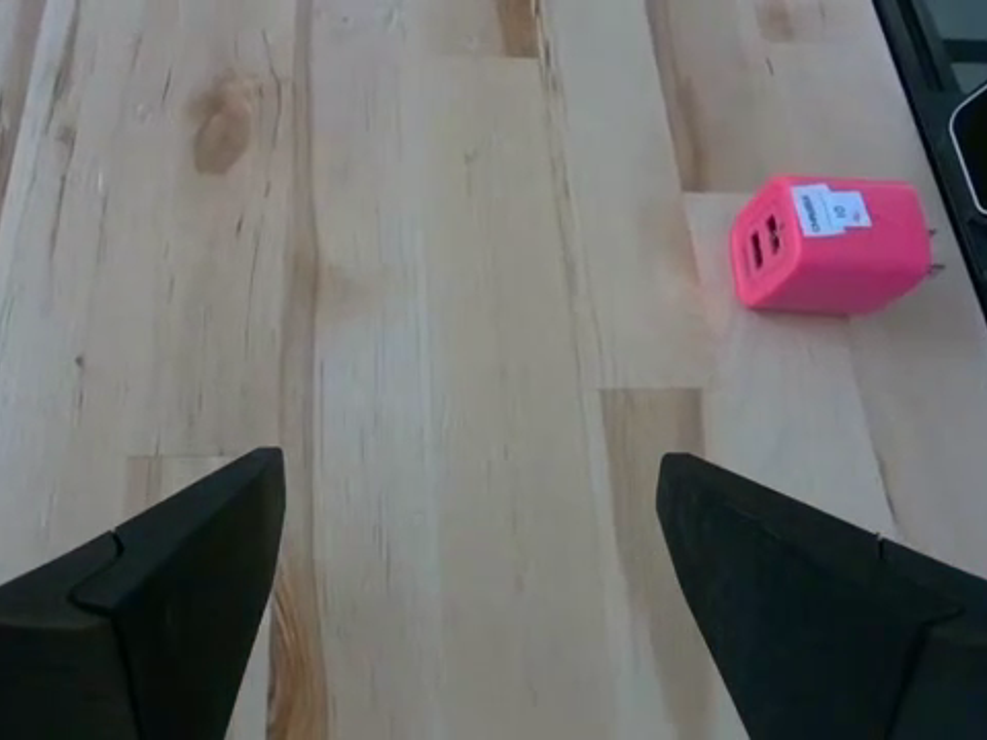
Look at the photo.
Which way and how far, horizontally and vertically, to line the fingers up with the charger at (x=829, y=243)?
A) left: 10.6 cm and up: 2.7 cm B) left: 10.6 cm and down: 2.7 cm C) right: 10.6 cm and down: 2.7 cm D) right: 10.6 cm and up: 2.7 cm
=> D
What's the remaining forward stroke to the charger at (x=829, y=243)?
A) 8.9 cm B) 15.5 cm C) 3.0 cm D) 5.2 cm
=> A
